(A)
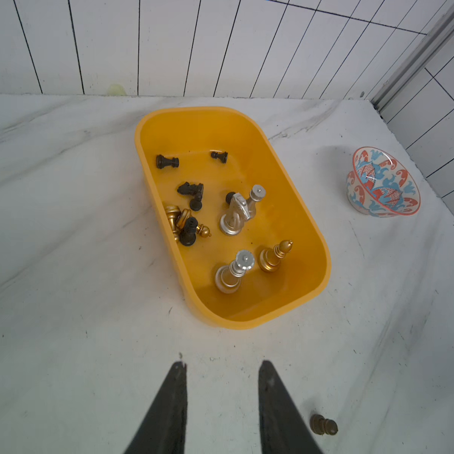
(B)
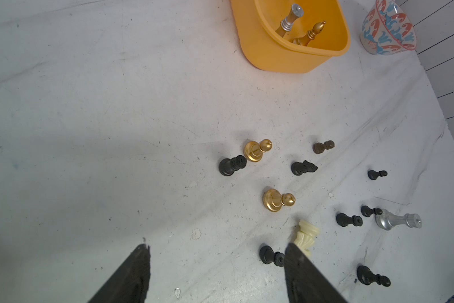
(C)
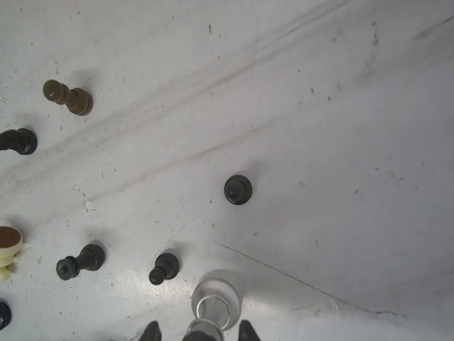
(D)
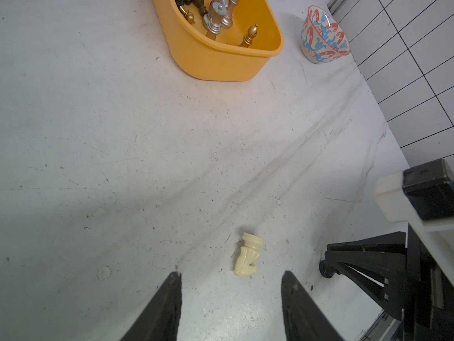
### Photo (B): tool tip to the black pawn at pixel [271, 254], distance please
14.3 centimetres

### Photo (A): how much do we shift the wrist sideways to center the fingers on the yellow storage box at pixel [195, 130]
left: 2.8 centimetres

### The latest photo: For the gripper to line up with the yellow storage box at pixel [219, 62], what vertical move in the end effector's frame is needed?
up: 9.4 centimetres

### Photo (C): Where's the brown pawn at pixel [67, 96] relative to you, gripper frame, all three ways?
left: 8.0 centimetres, then up: 7.9 centimetres, then forward: 8.6 centimetres

